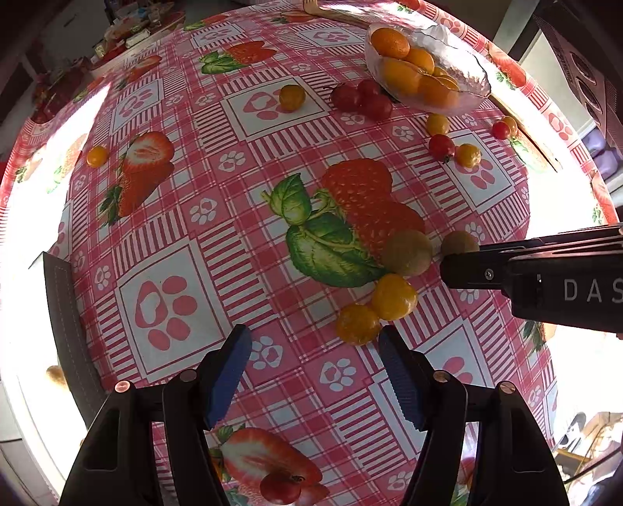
Operator: is the camera less than 9 cm away from the spot at pixel <210, 257>
Options: No | Yes
Robot: No
Operator: Hey, which is nearer the camera, the spot at pixel <335, 446> or the spot at pixel <431, 116>?
Options: the spot at pixel <431, 116> | the spot at pixel <335, 446>
Robot: the spot at pixel <335, 446>
Operator: Estimate, in the real 3D scene, the distance from the spot at pixel <275, 95> to the spot at pixel <431, 116>.
Options: 12.8 cm | 25.5 cm | 3.2 cm | 6.4 cm
Robot: 12.8 cm
Operator: Is the camera more than 27 cm away from the spot at pixel <275, 95>?
Options: Yes | No
Robot: No
Operator: Please tell me the depth of the spot at pixel <488, 349> as seen from the camera.
Options: 12.1 cm | 19.8 cm
Robot: 12.1 cm
Operator: What's the depth of the spot at pixel <465, 152> in this frame?
Options: 40.5 cm | 23.9 cm | 8.3 cm | 14.1 cm
Robot: 14.1 cm
